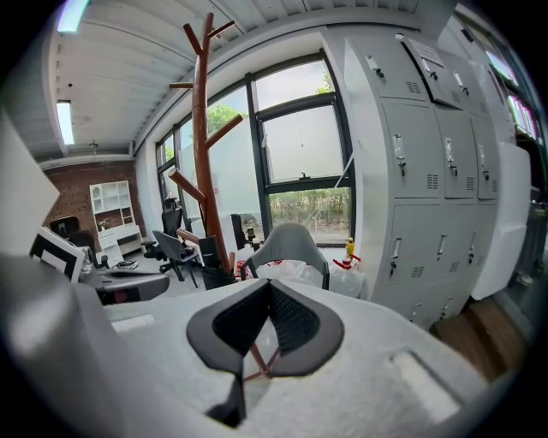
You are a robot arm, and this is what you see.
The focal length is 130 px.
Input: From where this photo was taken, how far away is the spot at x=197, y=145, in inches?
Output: about 8.6 inches
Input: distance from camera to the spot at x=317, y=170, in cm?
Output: about 117.6 centimetres
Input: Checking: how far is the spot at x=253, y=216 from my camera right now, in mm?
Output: about 1564 millimetres
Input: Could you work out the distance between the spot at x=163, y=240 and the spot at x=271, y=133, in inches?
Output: about 65.0 inches
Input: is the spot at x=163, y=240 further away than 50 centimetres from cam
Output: yes
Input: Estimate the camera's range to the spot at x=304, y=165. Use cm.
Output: about 121.0 centimetres
